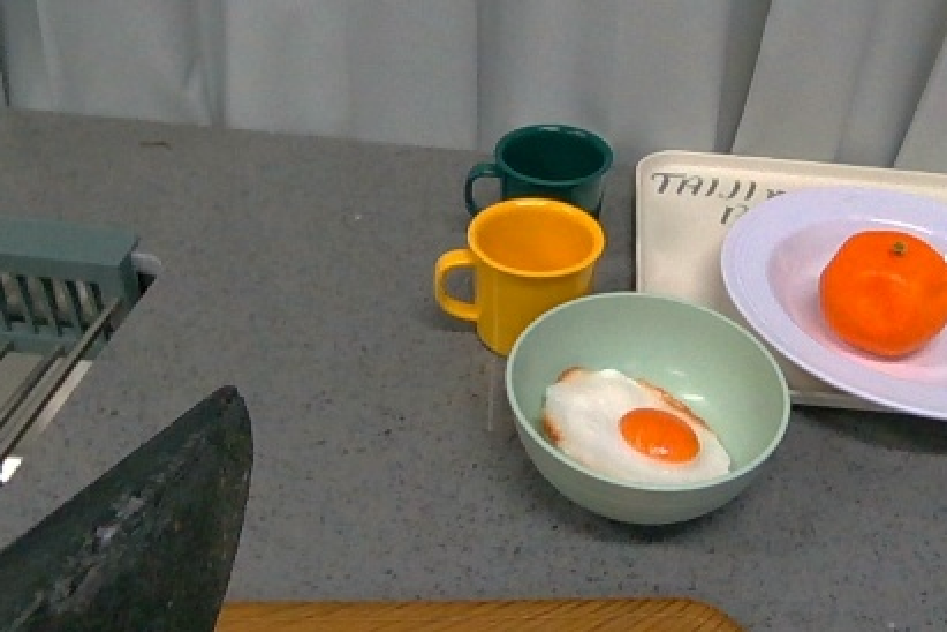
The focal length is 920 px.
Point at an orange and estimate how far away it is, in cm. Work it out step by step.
Location: (890, 287)
Edges: (835, 254), (938, 331)
Size in pixels = sqrt((938 - 835)**2 + (331 - 254)**2) = 129 px
True size ~ 7.2 cm
Depth = focal length * true size / size in pixels = 920 * 7.2 / 129 = 51.3 cm
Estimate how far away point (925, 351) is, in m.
0.558
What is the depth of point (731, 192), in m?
0.706
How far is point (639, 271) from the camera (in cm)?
60.0
